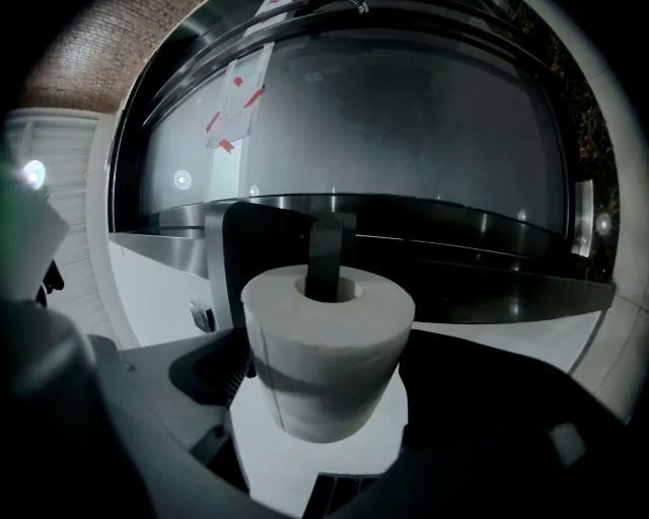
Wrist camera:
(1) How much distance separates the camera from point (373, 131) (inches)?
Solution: 12.4
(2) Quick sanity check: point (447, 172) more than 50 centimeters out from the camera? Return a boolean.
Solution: false
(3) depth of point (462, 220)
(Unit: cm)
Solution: 30.1
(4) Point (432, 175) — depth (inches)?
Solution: 12.1
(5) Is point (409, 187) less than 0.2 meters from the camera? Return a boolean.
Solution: false
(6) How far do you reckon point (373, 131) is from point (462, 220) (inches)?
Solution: 12.5
